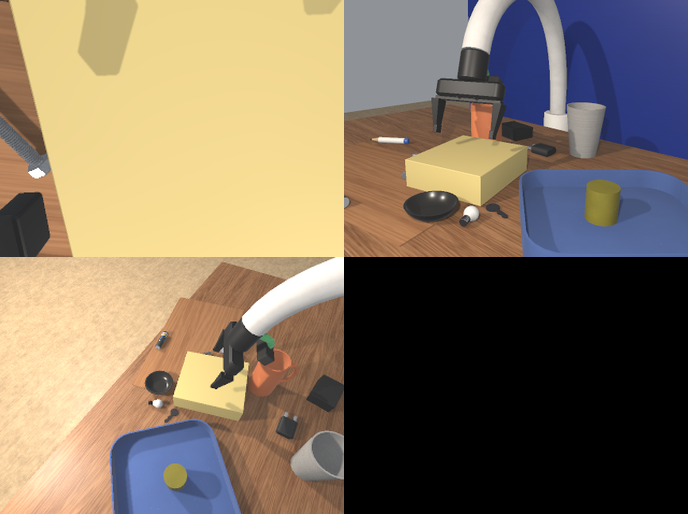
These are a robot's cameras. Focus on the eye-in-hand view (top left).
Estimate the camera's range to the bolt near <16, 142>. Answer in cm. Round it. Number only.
19
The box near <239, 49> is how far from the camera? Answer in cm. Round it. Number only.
11
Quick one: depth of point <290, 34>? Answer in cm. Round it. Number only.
10
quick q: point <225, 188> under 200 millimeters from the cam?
yes
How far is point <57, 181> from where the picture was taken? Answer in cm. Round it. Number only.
15
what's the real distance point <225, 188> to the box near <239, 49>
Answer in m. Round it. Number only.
0.07
